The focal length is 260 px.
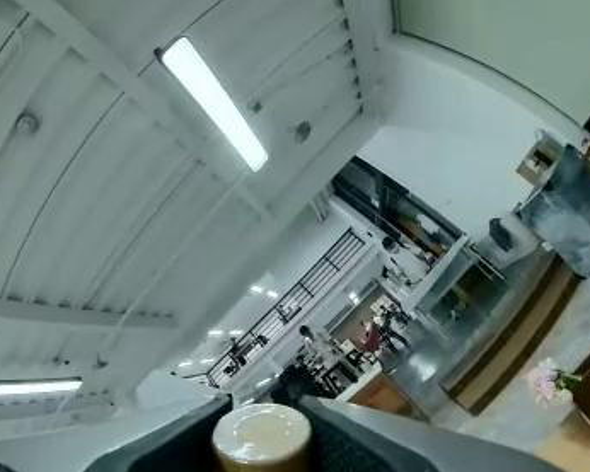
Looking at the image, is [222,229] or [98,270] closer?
[98,270]

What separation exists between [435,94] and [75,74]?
2.919 metres

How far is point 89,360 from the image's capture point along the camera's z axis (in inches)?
91.50

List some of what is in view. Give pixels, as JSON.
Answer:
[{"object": "gold cap", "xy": [261, 450]}]

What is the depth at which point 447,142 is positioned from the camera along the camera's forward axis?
270.7 centimetres

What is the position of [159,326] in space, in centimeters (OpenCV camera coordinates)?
(-168.7, 111.0, 279.3)

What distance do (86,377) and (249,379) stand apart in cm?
386.9

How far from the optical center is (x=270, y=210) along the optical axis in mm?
3180

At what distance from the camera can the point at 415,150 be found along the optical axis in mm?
3308

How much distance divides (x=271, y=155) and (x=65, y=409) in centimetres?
437.9

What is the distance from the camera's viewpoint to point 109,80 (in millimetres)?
1210

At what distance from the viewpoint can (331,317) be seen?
5963 millimetres

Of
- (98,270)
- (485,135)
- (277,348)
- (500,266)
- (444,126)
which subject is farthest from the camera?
(277,348)

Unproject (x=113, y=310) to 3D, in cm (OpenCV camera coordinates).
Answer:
(-194.5, 77.1, 226.7)

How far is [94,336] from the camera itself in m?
2.215

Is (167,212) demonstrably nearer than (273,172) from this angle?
Yes

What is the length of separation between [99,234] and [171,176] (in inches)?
29.81

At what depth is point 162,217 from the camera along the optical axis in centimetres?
211.2
